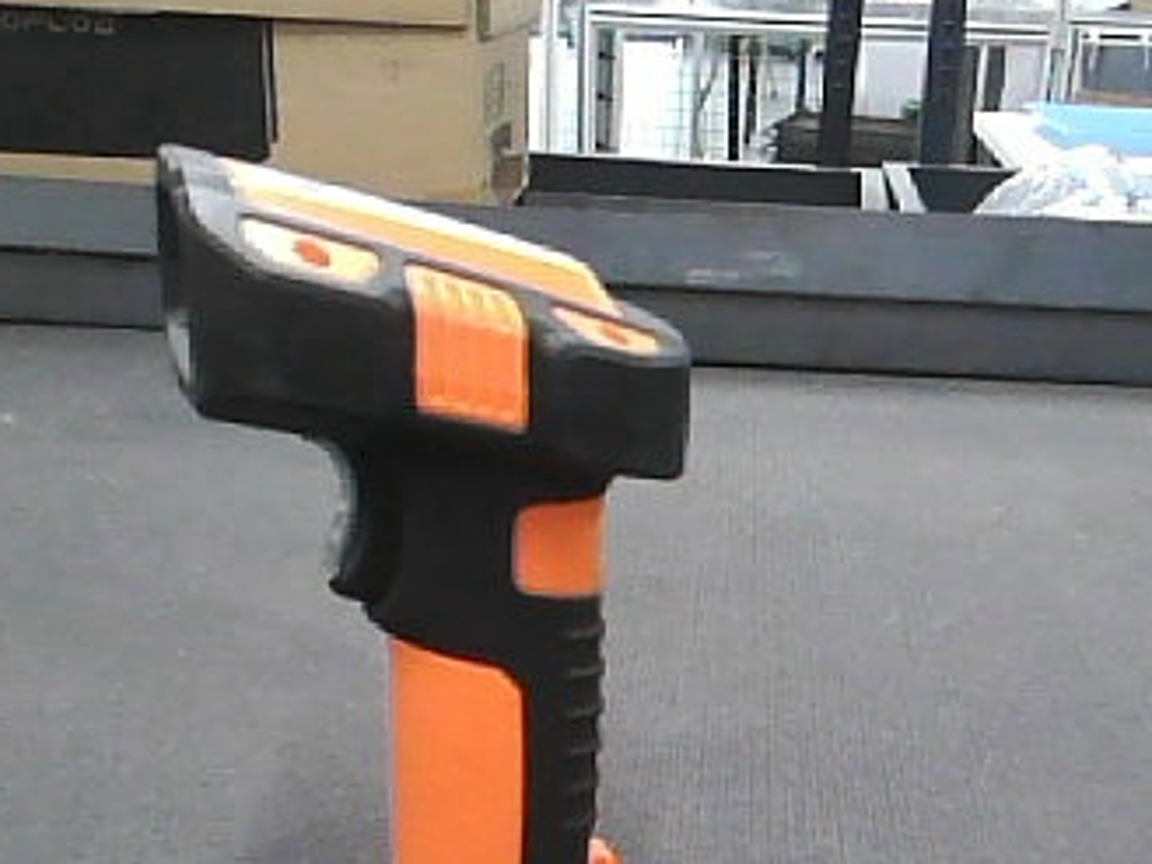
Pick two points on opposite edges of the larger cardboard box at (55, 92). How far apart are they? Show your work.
True size ≈ 8.4 cm
Opposite edges: (51, 171), (60, 10)
Apparent size = √((60 - 51)² + (171 - 10)²) = 161 px
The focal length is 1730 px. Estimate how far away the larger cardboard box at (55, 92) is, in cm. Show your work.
Distance = focal length × true size / apparent size = 1730 × 8.4 / 161 = 90.3 cm
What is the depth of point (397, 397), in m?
0.301
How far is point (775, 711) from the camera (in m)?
0.541
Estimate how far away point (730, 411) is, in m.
0.849
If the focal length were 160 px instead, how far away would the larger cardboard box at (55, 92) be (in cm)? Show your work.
Distance = focal length × true size / apparent size = 160 × 8.4 / 161 = 8.3 cm
